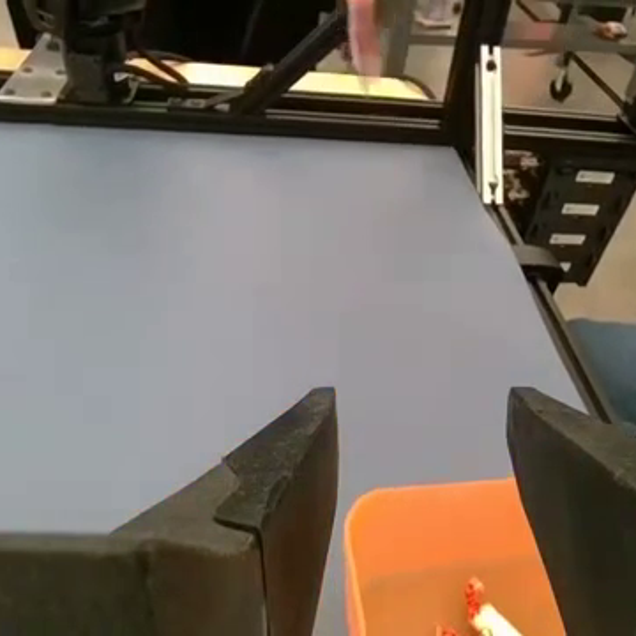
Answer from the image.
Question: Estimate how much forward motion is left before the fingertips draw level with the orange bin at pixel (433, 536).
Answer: 11.2 cm more.

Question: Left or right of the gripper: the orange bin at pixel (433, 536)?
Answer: I'm going with right.

